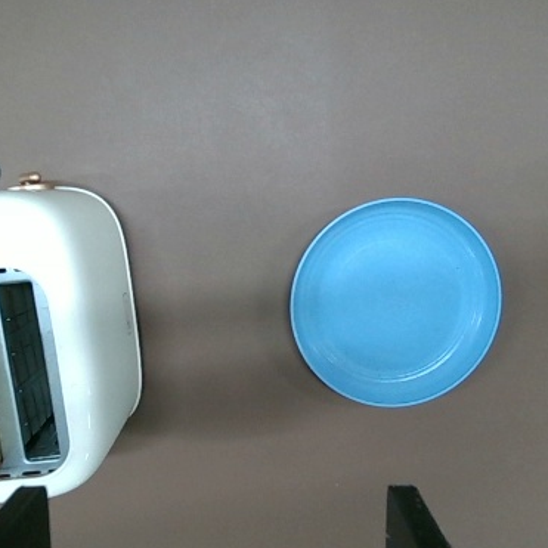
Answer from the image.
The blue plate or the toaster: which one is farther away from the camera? The blue plate
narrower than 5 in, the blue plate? Nope
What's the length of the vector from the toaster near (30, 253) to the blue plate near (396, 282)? 13.1 in
